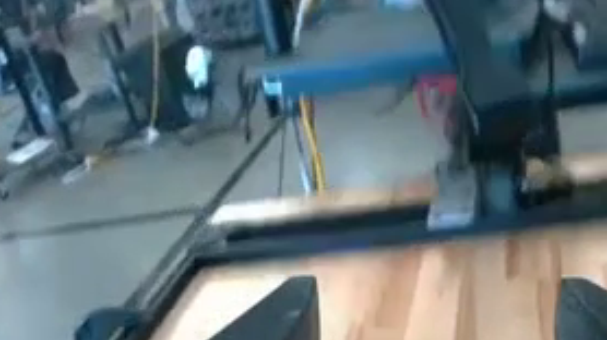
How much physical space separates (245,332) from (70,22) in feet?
15.197

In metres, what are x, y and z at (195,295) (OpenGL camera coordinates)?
(-0.116, -0.138, -0.786)

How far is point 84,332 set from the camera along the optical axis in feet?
2.427

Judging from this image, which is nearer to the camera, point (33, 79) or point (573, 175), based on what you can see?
point (573, 175)

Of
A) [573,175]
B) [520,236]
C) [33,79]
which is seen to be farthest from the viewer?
[33,79]

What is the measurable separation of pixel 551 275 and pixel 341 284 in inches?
8.35

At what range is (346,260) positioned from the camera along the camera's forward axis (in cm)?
76.9

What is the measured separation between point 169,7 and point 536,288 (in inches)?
157.78

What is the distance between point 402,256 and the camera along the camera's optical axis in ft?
2.442

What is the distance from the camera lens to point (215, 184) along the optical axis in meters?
3.670

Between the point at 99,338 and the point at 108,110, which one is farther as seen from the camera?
the point at 108,110

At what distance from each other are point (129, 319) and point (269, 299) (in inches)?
26.68

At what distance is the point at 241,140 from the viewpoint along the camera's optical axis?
4.220m

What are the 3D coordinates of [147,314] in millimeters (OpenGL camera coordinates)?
(-158, -150, -743)

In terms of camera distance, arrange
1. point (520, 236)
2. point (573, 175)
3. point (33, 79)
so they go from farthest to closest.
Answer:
1. point (33, 79)
2. point (573, 175)
3. point (520, 236)

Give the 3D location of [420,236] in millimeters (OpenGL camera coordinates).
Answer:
(127, -72, -753)

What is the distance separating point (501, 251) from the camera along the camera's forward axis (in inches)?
27.26

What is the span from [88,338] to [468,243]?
1.308ft

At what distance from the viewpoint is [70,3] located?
4.405 metres

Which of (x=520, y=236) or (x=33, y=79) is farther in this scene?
(x=33, y=79)

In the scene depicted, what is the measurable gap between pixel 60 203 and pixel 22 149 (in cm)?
69.9

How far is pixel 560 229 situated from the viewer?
0.700m

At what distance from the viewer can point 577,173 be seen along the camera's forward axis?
0.766m
